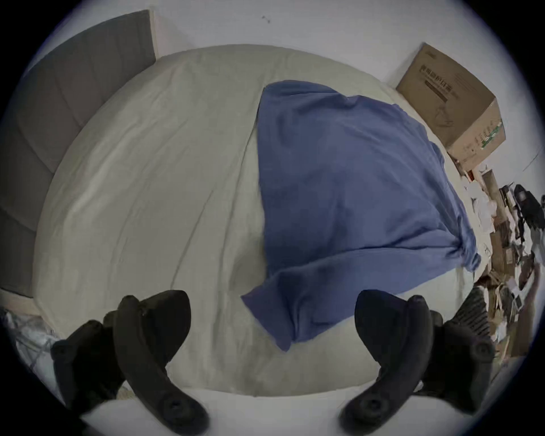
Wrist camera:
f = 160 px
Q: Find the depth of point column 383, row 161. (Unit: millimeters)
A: 220 mm
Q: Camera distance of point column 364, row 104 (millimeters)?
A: 285 mm
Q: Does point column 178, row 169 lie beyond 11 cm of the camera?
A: Yes
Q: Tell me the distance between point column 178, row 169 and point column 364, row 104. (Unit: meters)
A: 0.418 m
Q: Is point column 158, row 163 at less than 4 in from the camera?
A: No
